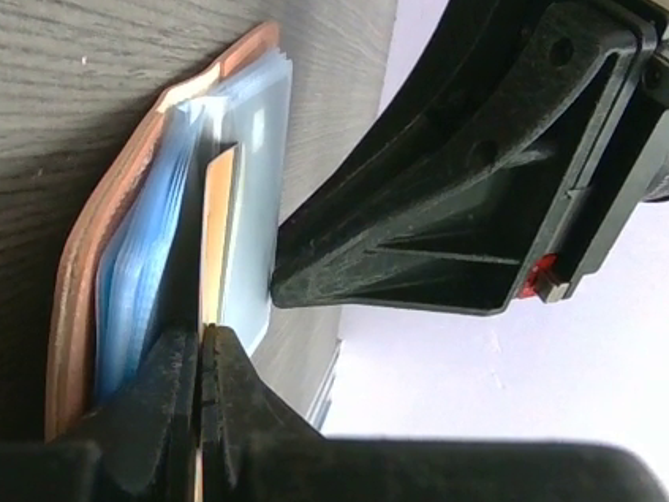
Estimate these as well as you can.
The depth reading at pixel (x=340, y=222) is 22.0 centimeters.
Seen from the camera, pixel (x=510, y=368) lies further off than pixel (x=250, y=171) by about 56.5 centimeters.
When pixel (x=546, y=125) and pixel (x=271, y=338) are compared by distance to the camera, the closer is pixel (x=546, y=125).
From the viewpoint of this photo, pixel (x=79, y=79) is 10.8 centimeters away.
